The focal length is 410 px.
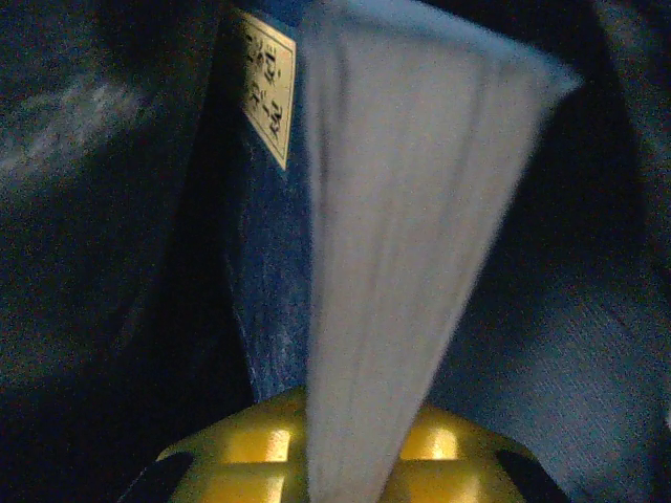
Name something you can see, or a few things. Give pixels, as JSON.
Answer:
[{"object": "blue book", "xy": [356, 210]}]

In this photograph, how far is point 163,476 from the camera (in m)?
0.06

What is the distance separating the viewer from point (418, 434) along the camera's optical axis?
69mm

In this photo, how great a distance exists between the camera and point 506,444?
0.213 feet

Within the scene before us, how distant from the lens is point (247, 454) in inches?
2.65

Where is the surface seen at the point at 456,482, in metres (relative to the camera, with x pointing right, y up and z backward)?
(0.017, -0.032, -0.058)

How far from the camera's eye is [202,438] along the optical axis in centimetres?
6.7

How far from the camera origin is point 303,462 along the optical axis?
60mm

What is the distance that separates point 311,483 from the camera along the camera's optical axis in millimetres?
56

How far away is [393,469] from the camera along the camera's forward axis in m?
0.06
